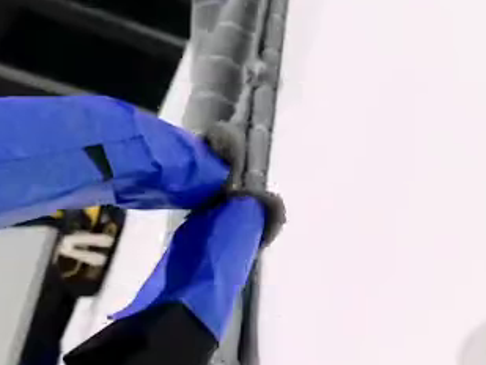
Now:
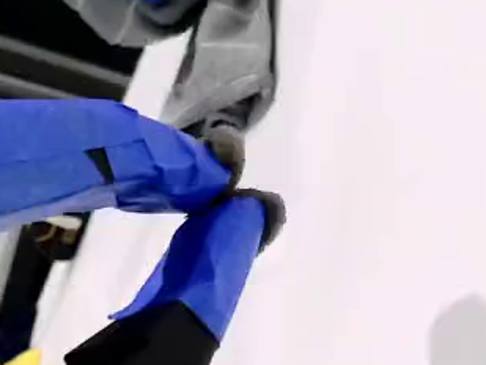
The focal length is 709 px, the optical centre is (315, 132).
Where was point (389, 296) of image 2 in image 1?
[416, 320]
